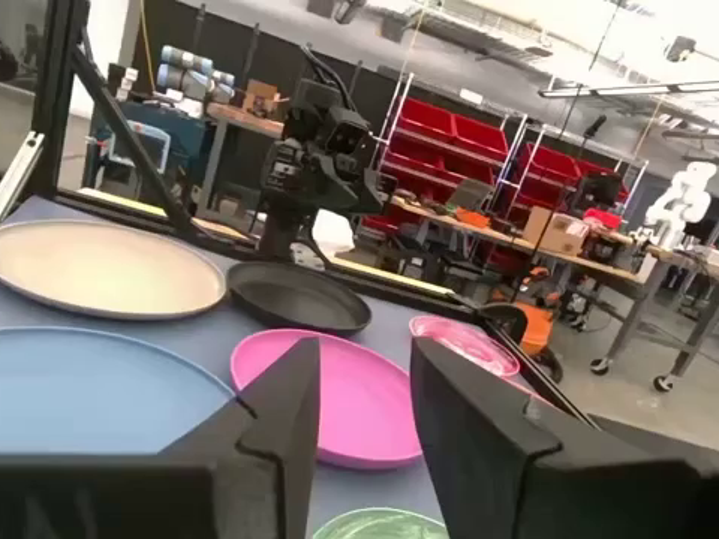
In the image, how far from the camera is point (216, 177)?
9.184 feet

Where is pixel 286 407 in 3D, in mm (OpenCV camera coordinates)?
(-11, 20, 70)

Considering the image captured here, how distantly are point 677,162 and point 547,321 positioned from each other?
269.1 cm

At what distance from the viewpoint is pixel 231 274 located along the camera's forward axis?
2.047 ft

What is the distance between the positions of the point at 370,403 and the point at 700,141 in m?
5.43

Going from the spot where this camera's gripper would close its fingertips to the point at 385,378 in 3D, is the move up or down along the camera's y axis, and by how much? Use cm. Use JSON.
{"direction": "down", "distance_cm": 9.2}

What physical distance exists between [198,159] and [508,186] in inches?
96.82

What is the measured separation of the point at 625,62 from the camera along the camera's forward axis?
14.092 ft

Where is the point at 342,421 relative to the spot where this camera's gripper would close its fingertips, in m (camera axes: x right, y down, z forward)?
(-0.016, 0.112, 0.305)

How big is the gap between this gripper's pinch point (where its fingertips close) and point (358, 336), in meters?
0.50

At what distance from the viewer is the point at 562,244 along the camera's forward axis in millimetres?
3134

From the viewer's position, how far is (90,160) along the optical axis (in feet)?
8.24

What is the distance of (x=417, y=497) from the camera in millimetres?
359

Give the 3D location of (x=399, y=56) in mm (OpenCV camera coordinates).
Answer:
(343, -1918, 4371)

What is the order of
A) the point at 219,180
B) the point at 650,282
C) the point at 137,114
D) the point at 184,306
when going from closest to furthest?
1. the point at 184,306
2. the point at 137,114
3. the point at 219,180
4. the point at 650,282

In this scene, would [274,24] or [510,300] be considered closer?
[510,300]

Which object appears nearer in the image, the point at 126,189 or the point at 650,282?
the point at 126,189

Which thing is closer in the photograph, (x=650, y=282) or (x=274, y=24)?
(x=650, y=282)

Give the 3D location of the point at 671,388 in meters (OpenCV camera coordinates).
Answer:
(2.281, 0.875, 3.736)

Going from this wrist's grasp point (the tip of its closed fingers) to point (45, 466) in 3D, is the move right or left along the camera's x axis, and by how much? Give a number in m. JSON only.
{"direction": "left", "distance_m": 0.023}

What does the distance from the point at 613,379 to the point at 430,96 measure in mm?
2713

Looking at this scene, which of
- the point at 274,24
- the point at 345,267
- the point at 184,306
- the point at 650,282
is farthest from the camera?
the point at 274,24

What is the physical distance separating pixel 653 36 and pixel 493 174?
176.3 cm

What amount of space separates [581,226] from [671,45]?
2.09m

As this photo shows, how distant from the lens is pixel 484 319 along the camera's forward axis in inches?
32.09

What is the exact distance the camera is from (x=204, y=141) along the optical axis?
271.9 cm

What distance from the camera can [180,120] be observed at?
251.1cm
